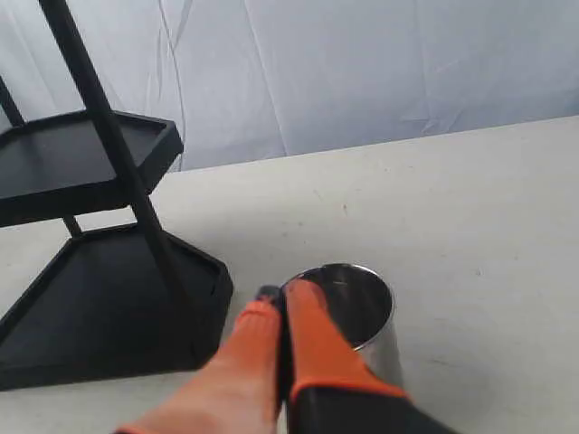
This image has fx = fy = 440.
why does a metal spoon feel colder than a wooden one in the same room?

metal conducts heat away from your hand faster than wood does.

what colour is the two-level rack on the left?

black

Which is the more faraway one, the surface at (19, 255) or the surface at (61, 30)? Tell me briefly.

The surface at (19, 255) is more distant.

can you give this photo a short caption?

gripper reaching toward a metal cup

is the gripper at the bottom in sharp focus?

no, the gripper looks blurry while the things behind it are clearer.

